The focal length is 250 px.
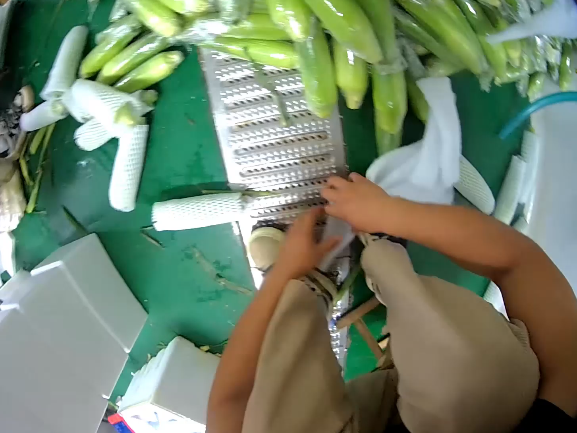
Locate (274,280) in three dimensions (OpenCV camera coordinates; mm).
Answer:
(-23, 107, 397)

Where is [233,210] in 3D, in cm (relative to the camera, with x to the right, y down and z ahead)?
(-10.9, -1.2, 48.3)

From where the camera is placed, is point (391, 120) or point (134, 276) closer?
point (391, 120)

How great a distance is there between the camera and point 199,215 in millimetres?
480

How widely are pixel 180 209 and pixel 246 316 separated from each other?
0.26 metres

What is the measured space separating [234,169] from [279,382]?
16.02 inches

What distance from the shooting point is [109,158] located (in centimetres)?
47.8

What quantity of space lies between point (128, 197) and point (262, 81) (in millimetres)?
388

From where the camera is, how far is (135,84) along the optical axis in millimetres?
364

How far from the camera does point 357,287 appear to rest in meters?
0.63

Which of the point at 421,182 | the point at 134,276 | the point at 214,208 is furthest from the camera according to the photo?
the point at 134,276

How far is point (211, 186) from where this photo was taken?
51.5 centimetres

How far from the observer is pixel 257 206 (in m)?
0.52

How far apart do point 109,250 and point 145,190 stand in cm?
25.7

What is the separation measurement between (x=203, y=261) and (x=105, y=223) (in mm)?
314

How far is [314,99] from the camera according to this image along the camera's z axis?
0.41 meters

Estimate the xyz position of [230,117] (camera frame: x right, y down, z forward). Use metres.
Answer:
(-0.114, -0.199, 0.452)

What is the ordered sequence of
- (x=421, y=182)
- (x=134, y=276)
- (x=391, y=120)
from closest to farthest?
1. (x=391, y=120)
2. (x=421, y=182)
3. (x=134, y=276)

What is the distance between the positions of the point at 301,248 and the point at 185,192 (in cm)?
29.3

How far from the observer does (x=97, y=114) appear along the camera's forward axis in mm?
348

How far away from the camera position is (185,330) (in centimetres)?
72.4

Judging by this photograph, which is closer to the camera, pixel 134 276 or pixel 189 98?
pixel 189 98
